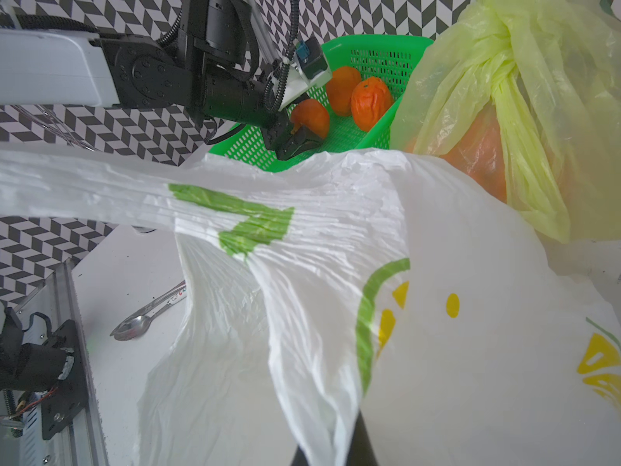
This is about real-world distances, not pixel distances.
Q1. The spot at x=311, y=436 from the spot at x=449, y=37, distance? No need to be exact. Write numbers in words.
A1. thirty centimetres

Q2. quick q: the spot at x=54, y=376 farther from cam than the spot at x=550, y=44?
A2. yep

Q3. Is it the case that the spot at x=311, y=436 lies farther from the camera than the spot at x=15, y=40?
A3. nope

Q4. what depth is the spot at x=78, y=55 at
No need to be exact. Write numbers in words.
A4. twenty-five centimetres

